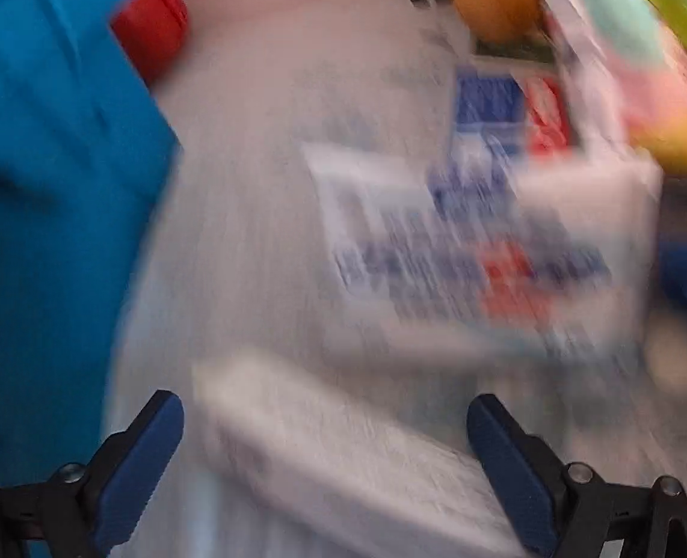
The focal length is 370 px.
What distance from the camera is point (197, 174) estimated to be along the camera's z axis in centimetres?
28.6

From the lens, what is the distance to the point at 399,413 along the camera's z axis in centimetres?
16.3

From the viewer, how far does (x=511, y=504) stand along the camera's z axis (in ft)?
0.261

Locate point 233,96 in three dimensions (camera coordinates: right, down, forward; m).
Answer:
(-0.108, -0.184, 0.330)

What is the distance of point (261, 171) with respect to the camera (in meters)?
0.264

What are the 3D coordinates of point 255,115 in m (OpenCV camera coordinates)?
(-0.076, -0.146, 0.301)

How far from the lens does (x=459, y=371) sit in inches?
6.45

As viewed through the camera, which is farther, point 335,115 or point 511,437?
point 335,115

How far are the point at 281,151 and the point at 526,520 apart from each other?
0.268 m

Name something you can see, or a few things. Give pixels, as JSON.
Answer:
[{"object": "white tissue pack", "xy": [357, 480]}, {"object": "red box", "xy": [150, 26]}]

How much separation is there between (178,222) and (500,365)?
24.1cm

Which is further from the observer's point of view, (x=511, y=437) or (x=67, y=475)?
(x=511, y=437)

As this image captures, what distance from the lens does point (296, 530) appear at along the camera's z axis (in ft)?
0.494

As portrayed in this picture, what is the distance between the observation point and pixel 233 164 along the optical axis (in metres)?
0.278

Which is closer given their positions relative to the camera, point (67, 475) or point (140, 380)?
point (67, 475)

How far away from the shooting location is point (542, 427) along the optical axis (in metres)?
0.141

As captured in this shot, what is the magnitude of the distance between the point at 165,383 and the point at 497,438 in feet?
0.621
